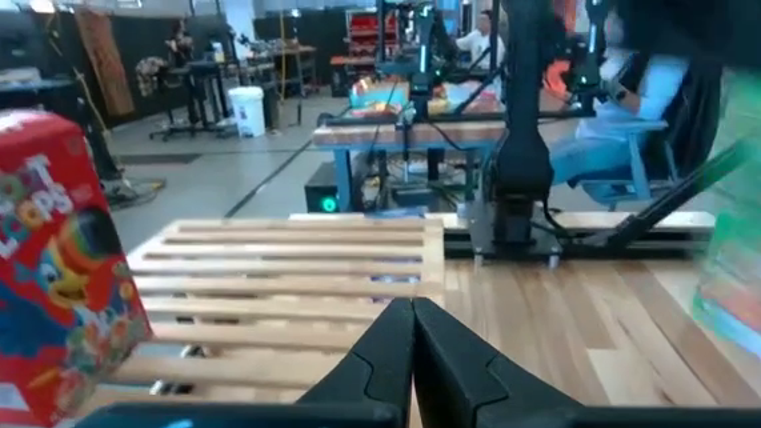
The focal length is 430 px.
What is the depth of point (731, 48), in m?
0.17
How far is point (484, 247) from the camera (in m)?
0.65
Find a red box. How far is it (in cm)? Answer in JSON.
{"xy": [45, 314], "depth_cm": 18.4}
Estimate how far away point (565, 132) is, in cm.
207.1
